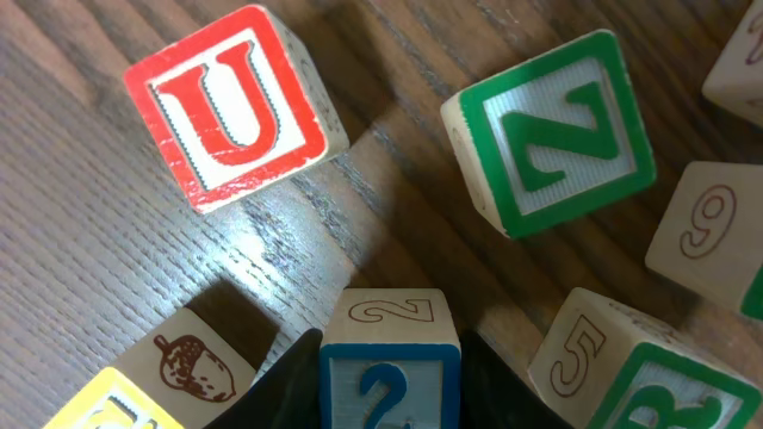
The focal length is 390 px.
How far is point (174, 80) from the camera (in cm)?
7.0
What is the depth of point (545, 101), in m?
0.069
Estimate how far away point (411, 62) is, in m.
0.097
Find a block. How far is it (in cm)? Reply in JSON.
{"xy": [544, 124], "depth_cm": 7.0}
